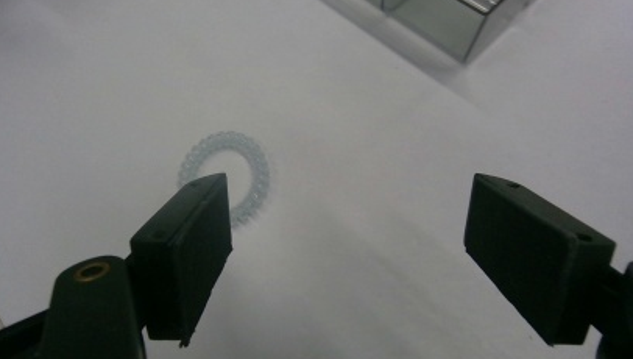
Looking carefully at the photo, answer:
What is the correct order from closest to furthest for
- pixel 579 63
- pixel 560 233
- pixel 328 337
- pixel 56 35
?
pixel 560 233 → pixel 328 337 → pixel 579 63 → pixel 56 35

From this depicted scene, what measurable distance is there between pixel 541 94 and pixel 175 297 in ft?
0.70

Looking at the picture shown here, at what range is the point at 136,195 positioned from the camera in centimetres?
18.8

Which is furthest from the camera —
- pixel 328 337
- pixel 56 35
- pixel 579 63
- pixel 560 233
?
pixel 56 35

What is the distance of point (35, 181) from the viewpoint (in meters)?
0.20

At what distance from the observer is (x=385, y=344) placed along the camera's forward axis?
15.5 centimetres

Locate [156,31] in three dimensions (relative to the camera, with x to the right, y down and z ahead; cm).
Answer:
(-10.9, -10.0, 22.9)

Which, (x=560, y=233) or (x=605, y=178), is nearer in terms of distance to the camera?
(x=560, y=233)

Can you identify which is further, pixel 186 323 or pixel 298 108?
pixel 298 108

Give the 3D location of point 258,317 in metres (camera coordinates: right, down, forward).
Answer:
(-0.028, 0.066, 0.162)

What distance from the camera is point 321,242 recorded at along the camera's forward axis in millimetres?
172

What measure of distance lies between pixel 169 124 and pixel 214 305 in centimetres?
10.9

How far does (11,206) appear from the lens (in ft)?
0.63

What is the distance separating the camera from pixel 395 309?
0.523 feet

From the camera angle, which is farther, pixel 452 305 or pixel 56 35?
pixel 56 35

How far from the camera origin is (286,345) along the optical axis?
0.516ft

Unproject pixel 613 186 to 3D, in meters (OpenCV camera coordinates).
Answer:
(0.152, 0.004, 0.172)

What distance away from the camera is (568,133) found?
18.4cm

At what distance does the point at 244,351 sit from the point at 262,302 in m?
0.02

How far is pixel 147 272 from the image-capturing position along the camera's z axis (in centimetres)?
6.5

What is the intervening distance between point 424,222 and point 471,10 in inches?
4.12

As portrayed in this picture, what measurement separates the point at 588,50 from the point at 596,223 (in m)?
0.11

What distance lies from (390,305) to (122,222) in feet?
0.48
